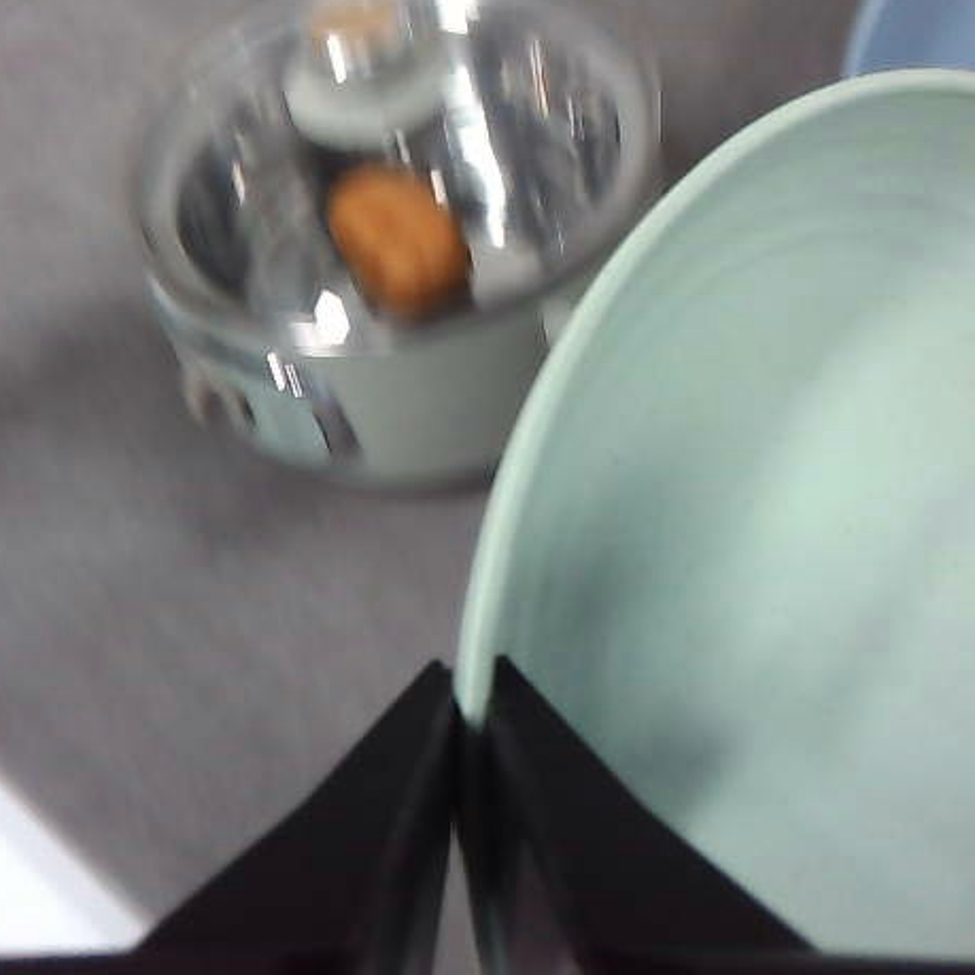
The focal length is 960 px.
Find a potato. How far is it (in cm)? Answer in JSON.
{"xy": [398, 241], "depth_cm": 44.1}
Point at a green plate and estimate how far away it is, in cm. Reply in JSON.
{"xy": [831, 572], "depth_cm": 17.1}
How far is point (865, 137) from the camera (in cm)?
14.8
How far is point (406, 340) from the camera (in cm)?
36.3
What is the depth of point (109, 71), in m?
0.697
